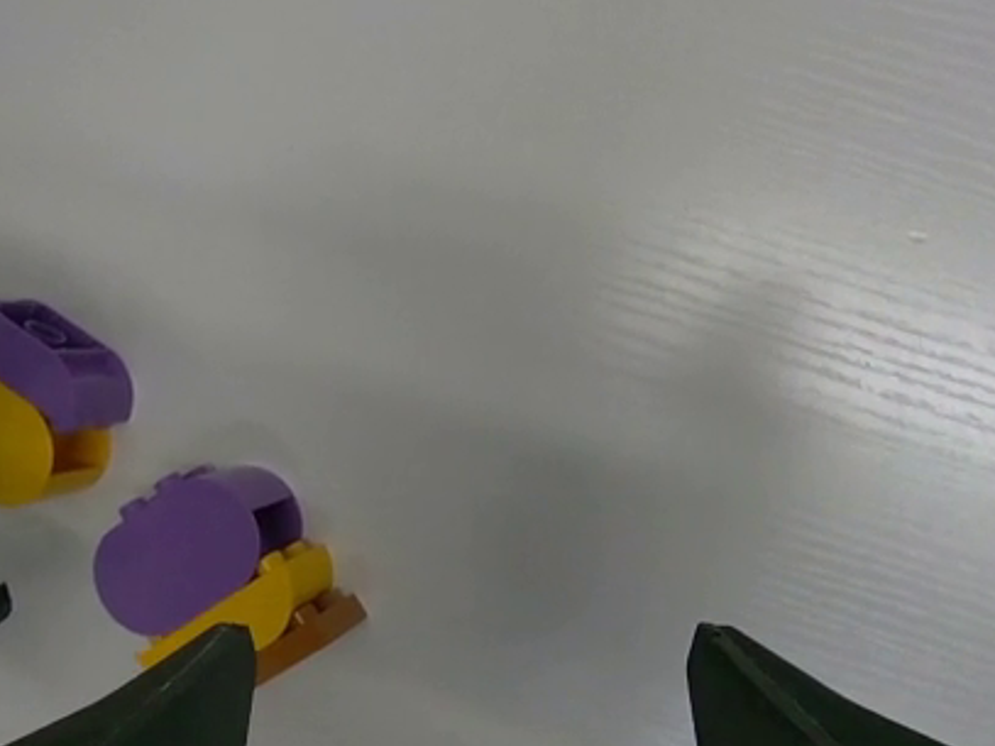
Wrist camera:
Ranking the objects by how close they appear to the image's bottom edge, closest first, does the rounded purple block at (189, 541) rank above the purple lego at (15, 341)? yes
Should the operator aim the camera further right or left to push the purple lego at (15, 341) out of the frame sooner? right
In the camera view, does sliding the purple lego at (15, 341) toward the rounded purple block at (189, 541) mean moving it left or right? right
